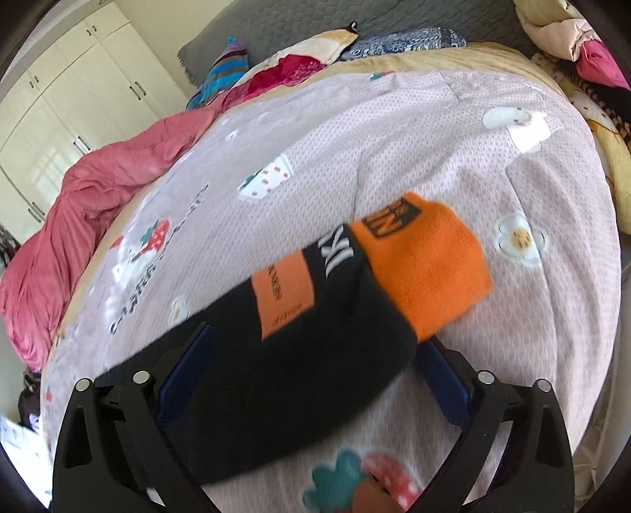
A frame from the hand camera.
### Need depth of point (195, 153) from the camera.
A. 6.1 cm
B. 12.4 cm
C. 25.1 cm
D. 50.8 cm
D

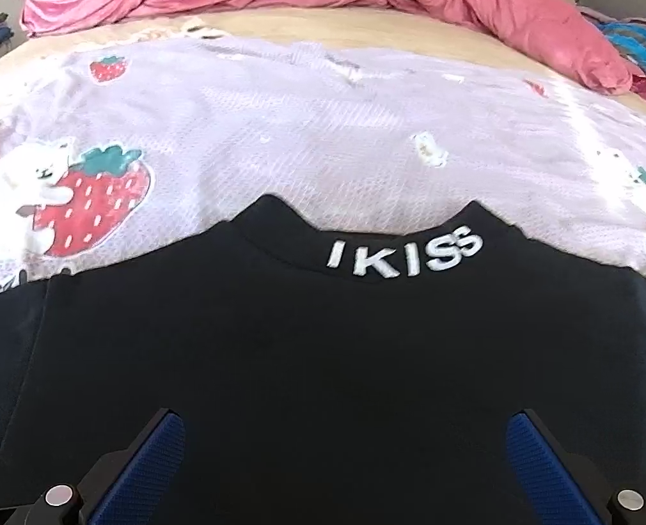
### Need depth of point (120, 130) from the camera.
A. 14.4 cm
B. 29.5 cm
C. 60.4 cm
B

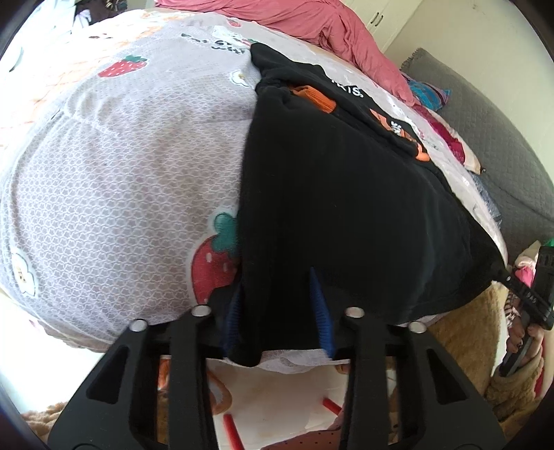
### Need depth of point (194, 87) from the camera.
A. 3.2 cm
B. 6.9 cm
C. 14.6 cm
C

